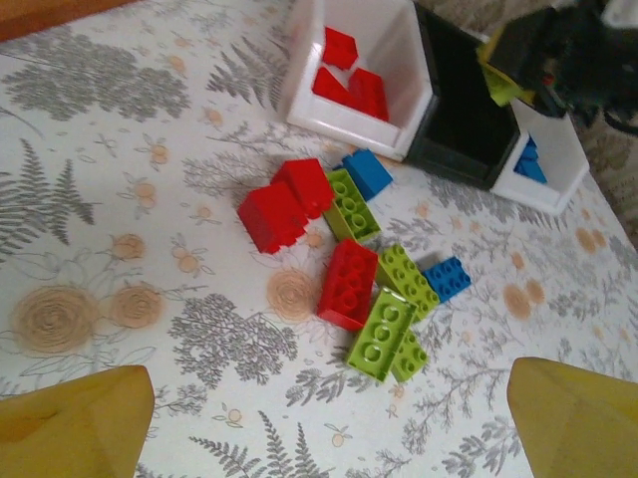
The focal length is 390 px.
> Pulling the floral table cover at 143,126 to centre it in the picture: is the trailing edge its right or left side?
Left.
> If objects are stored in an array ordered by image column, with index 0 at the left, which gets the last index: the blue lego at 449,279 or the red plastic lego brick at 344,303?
The blue lego.
